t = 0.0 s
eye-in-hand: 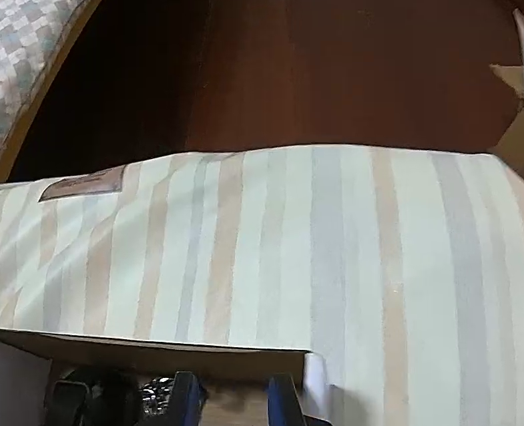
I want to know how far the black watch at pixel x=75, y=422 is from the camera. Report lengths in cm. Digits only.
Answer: 15.7
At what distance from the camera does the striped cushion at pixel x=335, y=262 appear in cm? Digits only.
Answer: 22.3
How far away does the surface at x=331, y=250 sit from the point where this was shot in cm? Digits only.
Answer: 22.7
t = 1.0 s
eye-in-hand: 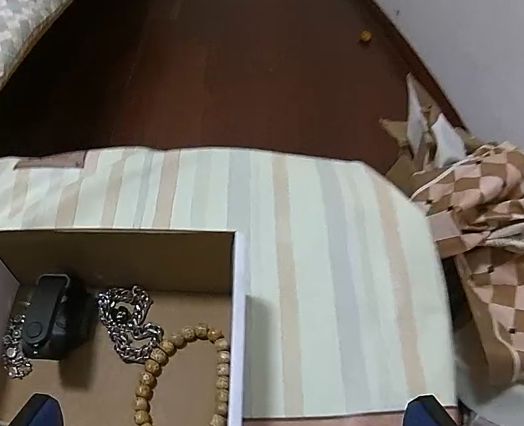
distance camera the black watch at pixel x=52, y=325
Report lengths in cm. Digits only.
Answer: 20.9
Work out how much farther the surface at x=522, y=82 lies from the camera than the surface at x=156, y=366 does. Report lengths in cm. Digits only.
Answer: 55.7
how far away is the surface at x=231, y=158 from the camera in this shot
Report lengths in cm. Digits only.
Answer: 37.4
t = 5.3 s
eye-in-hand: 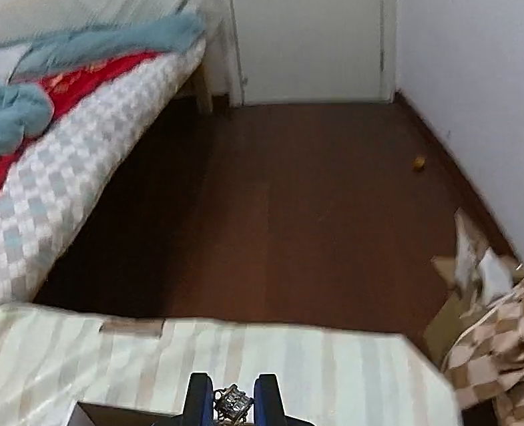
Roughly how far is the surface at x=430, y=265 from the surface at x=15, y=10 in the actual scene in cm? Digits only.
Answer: 243.1
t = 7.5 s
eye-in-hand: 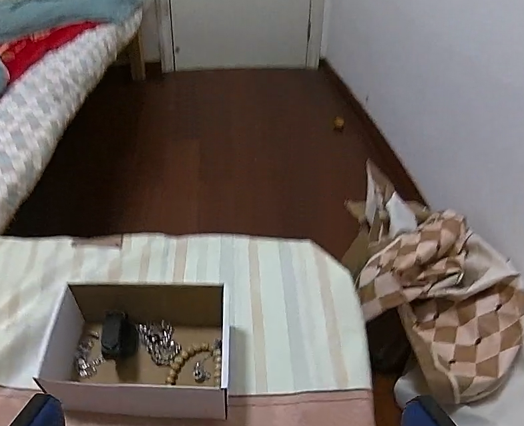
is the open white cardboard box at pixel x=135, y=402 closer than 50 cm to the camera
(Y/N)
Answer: Y
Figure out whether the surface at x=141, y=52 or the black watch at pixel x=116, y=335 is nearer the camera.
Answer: black watch at pixel x=116, y=335
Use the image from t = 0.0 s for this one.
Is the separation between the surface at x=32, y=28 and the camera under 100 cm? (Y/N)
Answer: Y
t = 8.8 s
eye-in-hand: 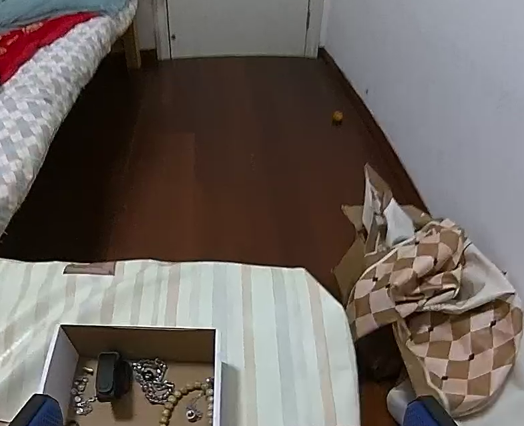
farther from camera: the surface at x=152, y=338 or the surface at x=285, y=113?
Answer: surface at x=285, y=113
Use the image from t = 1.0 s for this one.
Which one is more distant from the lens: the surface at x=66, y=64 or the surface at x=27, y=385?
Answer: surface at x=66, y=64
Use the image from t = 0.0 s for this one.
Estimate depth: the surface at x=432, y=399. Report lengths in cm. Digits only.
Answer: 17.4
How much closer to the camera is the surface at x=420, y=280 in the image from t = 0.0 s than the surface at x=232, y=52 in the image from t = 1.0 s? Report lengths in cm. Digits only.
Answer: 120.3
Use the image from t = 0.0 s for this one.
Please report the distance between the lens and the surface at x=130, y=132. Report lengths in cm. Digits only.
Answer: 102.9
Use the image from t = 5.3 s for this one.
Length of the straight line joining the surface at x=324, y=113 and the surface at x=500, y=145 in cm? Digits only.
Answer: 114.5
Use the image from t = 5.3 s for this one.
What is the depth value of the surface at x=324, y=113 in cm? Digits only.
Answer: 215.7
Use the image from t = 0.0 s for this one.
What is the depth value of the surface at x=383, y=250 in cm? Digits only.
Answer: 22.0
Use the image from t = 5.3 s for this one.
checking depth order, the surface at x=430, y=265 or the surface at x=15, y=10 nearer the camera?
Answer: surface at x=430, y=265
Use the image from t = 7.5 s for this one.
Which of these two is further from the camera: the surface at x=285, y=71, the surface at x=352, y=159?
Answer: surface at x=285, y=71
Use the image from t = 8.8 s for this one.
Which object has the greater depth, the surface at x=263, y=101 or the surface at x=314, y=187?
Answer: surface at x=263, y=101
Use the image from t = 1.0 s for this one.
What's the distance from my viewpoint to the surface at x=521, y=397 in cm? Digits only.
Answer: 51.6
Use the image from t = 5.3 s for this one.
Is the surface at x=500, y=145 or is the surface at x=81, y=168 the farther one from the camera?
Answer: surface at x=500, y=145
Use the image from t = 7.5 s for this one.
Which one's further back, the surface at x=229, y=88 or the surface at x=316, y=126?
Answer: surface at x=229, y=88
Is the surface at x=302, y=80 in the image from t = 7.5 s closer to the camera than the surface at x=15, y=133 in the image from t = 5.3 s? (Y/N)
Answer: N
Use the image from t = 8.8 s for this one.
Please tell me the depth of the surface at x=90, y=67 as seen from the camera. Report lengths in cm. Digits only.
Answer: 122.7
